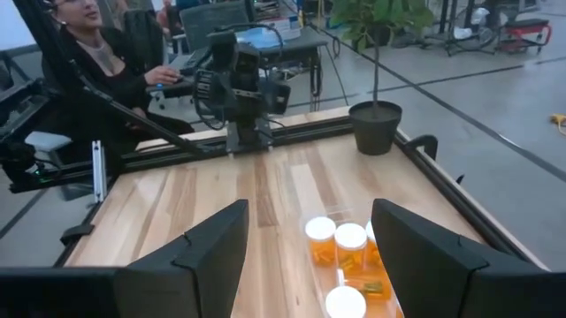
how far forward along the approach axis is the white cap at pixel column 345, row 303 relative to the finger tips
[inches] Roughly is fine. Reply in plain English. In the gripper's forward direction, the gap from the tips to the white cap at pixel column 345, row 303 measures 6 in.
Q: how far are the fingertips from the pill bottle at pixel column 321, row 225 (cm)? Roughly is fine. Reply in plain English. The separation between the fingertips and the pill bottle at pixel column 321, row 225 measures 33 cm.
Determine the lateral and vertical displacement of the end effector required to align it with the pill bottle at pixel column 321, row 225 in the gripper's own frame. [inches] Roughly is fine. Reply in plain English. To center the pill bottle at pixel column 321, row 225 on the tool axis, the gripper moves 2 in to the right and 7 in down.
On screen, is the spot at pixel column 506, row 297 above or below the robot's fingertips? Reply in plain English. In the photo, the spot at pixel column 506, row 297 is below the robot's fingertips.
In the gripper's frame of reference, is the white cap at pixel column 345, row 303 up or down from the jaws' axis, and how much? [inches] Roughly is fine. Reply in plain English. In the gripper's frame, the vertical correction needed to align with the white cap at pixel column 345, row 303 is 8 in down.
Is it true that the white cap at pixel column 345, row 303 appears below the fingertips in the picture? Yes.
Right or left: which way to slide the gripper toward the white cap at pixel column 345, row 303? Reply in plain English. In this image, the white cap at pixel column 345, row 303 sits on the gripper's right.
